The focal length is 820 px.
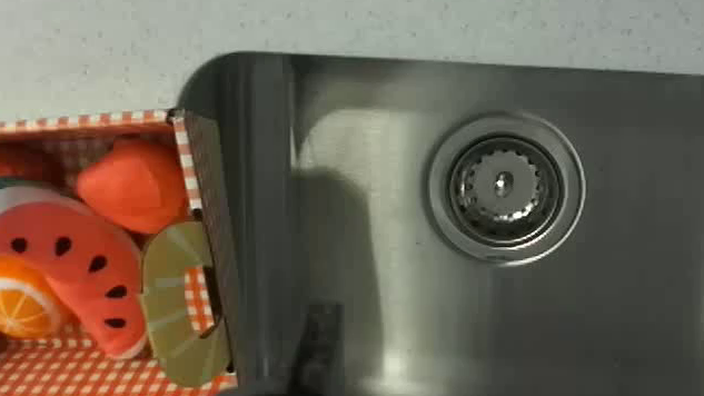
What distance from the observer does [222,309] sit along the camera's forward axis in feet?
1.31

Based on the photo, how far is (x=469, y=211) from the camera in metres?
0.63

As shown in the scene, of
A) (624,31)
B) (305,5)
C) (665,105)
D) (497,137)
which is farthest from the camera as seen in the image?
(497,137)

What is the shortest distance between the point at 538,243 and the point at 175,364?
0.33 meters

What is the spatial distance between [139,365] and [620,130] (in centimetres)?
36.1

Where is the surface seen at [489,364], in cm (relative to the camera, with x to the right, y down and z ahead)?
(10.9, 13.1, 63.0)

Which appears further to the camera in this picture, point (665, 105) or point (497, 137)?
point (497, 137)

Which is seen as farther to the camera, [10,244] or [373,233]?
[373,233]

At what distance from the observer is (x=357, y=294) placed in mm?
639

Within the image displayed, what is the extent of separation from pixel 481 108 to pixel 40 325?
0.33 metres

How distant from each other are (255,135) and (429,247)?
0.16 metres

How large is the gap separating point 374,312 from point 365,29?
0.873ft

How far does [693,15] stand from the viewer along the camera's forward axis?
1.343 ft

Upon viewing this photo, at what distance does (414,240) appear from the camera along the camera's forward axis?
62.8 cm

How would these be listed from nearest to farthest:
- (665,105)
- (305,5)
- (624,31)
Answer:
(624,31), (305,5), (665,105)

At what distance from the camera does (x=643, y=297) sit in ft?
1.95

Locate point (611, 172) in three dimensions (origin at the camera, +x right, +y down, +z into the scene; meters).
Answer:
(0.189, -0.018, 0.585)

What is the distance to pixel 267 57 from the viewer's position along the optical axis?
22.72 inches

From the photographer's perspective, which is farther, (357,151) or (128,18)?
(357,151)

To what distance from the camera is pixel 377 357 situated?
645 mm

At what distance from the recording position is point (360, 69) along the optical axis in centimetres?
59.6

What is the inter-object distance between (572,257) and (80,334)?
34.8 cm

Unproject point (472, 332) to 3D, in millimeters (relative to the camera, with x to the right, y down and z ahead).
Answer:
(94, 105, 631)
